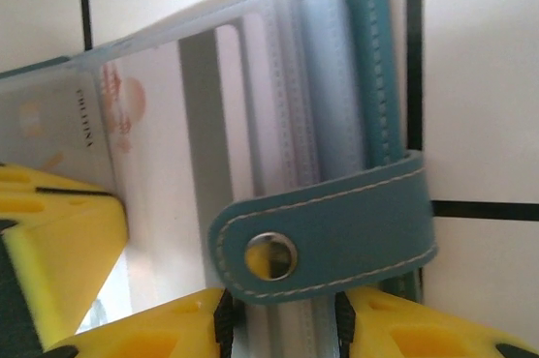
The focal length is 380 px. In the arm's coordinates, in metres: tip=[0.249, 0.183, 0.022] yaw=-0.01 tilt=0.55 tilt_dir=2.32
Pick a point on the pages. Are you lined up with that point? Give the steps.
Pages: at (275, 94)
Going straight down, the gripper lands at: (283, 306)
Error right in the picture ~ 0.001 m
Error up in the picture ~ 0.051 m
Picture right, in the arm's axes = (cos(yaw), sin(yaw)) = (cos(-0.01), sin(-0.01)) = (1.000, -0.010)
Picture up, in the arm's axes = (-sin(yaw), cos(yaw)) = (0.010, 1.000)
Move = error right * picture right + error up * picture up = 0.001 * (1.000, -0.010) + 0.051 * (0.010, 1.000) = (0.002, 0.051) m
Goal = tip + move = (0.249, 0.183) + (0.002, 0.051) = (0.251, 0.234) m
Length of the move = sqrt(0.002**2 + 0.051**2) = 0.051 m
Lined up (within 0.02 m)? 0.051 >= 0.02, so no
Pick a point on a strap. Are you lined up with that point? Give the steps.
Strap: at (353, 229)
Going straight down, the gripper lands at: (283, 306)
Error right in the picture ~ 0.020 m
Error up in the picture ~ 0.023 m
Picture right, in the arm's axes = (cos(yaw), sin(yaw)) = (cos(-0.01), sin(-0.01)) = (1.000, -0.010)
Picture up, in the arm's axes = (-sin(yaw), cos(yaw)) = (0.010, 1.000)
Move = error right * picture right + error up * picture up = 0.020 * (1.000, -0.010) + 0.023 * (0.010, 1.000) = (0.020, 0.023) m
Goal = tip + move = (0.249, 0.183) + (0.020, 0.023) = (0.269, 0.206) m
Length of the move = sqrt(0.020**2 + 0.023**2) = 0.030 m
Lined up (within 0.02 m)? 0.030 >= 0.02, so no
